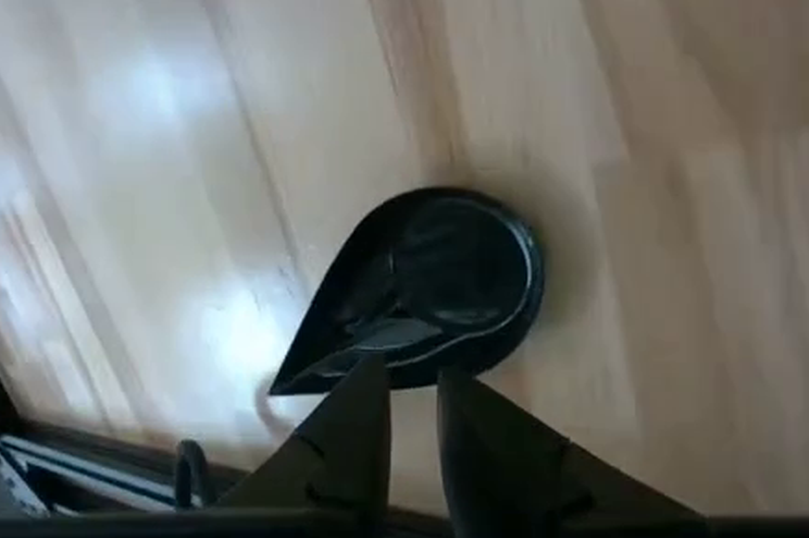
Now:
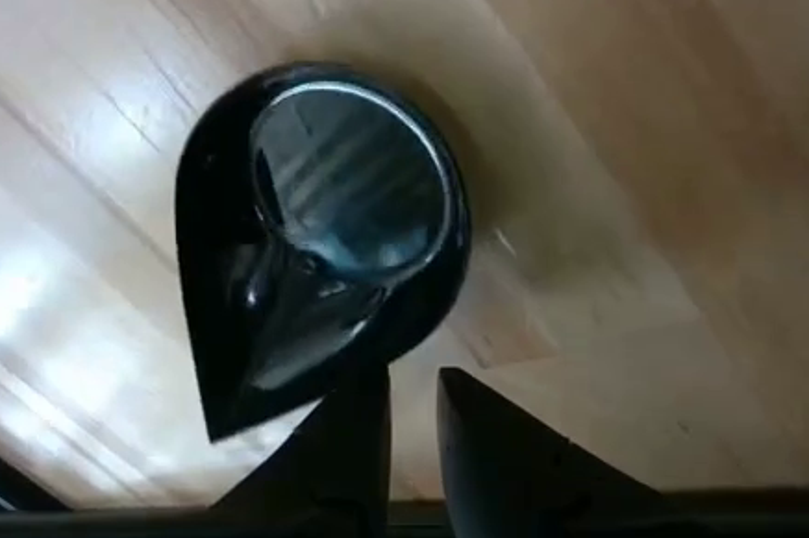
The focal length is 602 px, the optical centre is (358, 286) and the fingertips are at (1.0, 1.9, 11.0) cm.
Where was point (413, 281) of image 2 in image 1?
[474, 340]
